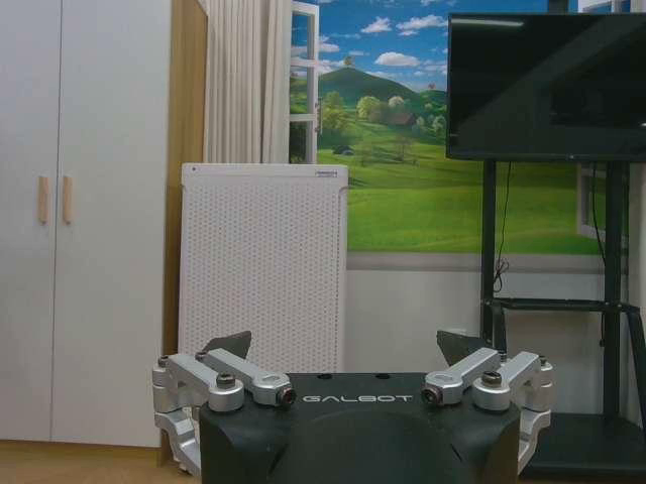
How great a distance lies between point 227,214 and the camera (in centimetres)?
131.7

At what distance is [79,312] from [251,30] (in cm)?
131.6

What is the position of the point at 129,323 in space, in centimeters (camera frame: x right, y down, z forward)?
(-67.4, 25.9, 137.8)

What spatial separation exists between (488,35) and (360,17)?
0.594 meters

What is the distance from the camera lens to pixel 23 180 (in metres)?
1.386

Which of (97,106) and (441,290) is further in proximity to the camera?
(441,290)

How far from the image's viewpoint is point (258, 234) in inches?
51.68

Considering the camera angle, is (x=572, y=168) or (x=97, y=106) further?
(x=572, y=168)

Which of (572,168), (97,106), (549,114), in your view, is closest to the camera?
(97,106)

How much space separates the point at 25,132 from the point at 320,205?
1069 mm

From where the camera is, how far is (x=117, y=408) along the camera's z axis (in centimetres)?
138.9

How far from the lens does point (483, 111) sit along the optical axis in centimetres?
152.5

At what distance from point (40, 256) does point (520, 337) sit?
1958 mm

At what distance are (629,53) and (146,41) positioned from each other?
1786mm

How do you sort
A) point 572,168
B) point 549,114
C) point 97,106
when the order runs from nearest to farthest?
point 97,106, point 549,114, point 572,168

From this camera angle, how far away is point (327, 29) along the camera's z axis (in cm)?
181.3

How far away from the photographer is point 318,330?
1.305 meters

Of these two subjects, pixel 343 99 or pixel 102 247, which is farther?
pixel 343 99

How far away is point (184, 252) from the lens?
132.8 cm

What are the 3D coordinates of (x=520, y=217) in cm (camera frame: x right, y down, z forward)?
(88.2, -14.2, 177.3)

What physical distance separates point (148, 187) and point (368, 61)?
1.124 m

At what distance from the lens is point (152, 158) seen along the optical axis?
4.470 ft

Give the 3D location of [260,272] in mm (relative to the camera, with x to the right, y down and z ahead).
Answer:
(-206, 79, 1312)
